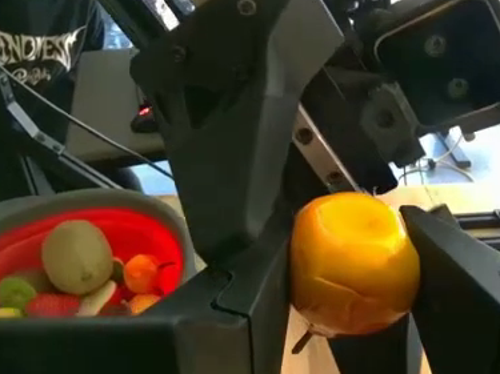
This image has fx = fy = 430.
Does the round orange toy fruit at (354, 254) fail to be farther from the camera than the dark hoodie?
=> yes
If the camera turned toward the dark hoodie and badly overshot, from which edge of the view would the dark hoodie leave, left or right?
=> right
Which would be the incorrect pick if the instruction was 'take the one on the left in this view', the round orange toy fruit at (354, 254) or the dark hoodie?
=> the round orange toy fruit
